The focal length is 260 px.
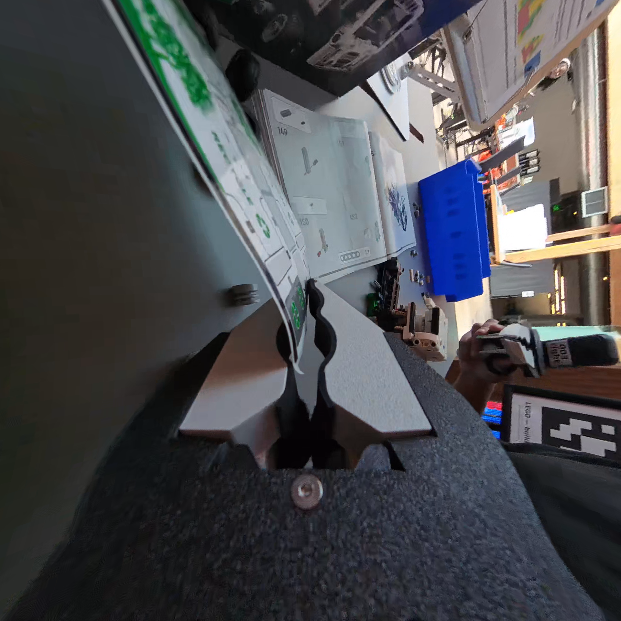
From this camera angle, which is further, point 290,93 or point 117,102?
point 290,93

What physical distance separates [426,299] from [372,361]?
53.7 centimetres

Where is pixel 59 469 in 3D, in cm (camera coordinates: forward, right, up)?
(11.7, -11.3, -7.2)

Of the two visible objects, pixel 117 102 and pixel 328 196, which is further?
pixel 328 196

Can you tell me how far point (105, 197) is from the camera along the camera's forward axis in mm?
137

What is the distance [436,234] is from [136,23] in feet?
2.09

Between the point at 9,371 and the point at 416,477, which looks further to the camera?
the point at 9,371

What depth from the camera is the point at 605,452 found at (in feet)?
2.05

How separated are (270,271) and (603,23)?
8.54 metres

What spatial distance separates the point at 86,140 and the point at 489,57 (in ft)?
1.66

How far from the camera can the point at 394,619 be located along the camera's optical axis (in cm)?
3.7

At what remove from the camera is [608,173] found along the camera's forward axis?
4.95 m

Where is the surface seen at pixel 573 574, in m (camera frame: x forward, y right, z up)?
(0.230, 0.232, -0.233)

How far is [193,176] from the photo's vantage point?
175mm

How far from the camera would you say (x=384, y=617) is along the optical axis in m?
0.04

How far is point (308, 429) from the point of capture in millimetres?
247

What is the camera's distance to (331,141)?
0.30 metres

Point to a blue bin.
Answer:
[453,235]
